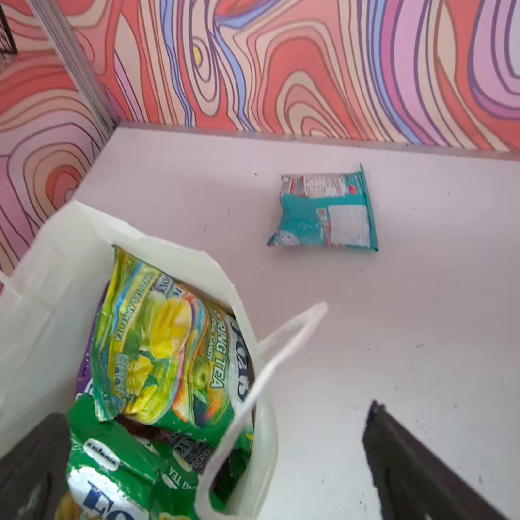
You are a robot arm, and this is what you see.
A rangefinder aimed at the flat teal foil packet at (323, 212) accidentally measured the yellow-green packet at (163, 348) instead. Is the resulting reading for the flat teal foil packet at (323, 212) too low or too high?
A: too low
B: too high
A: too low
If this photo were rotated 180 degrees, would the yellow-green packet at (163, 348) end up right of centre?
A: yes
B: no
A: yes
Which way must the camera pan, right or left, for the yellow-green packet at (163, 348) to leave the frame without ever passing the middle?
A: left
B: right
B: right
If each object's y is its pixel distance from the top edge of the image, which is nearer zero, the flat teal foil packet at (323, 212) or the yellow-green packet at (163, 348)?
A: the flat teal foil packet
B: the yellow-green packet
A: the flat teal foil packet
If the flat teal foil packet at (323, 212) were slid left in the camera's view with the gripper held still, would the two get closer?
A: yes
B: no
A: yes
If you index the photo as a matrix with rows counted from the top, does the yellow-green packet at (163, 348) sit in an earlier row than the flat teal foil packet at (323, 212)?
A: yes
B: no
B: no
